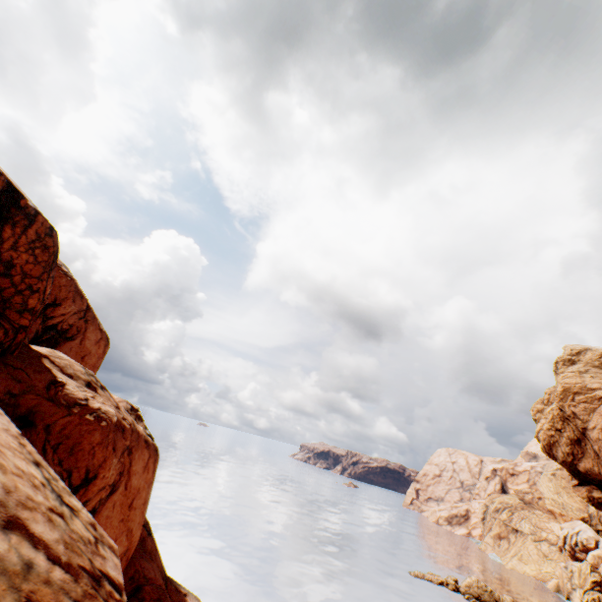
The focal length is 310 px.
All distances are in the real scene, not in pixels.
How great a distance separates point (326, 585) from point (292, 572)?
15.2 feet

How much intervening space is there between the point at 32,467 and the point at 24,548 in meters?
1.99

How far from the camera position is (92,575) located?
3975 millimetres

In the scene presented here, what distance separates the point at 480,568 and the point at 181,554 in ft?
220

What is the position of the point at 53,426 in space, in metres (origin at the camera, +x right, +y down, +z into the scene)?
(-9.90, 5.02, 12.41)

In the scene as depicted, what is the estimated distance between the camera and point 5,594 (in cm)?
289

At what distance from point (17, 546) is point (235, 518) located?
67.6m

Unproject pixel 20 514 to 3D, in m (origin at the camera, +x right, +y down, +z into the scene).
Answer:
(-3.41, 2.60, 3.75)

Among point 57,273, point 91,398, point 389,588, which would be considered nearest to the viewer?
point 91,398

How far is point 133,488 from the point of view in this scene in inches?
773

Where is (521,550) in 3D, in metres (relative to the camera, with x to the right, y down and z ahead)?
(54.12, 61.37, 77.92)

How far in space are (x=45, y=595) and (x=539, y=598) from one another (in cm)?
8937

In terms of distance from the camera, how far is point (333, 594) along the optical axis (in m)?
39.3

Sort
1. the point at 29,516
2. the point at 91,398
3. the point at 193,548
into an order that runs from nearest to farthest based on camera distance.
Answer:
the point at 29,516 < the point at 91,398 < the point at 193,548

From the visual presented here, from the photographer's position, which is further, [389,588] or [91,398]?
[389,588]

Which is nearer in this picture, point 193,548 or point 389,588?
point 193,548

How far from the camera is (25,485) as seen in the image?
14.0 feet

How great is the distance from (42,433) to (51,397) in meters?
1.37

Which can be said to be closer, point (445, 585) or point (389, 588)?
point (389, 588)

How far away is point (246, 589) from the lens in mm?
35034

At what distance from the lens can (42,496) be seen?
14.8 ft

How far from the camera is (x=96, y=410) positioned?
14.4 meters

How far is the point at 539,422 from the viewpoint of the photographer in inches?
1911
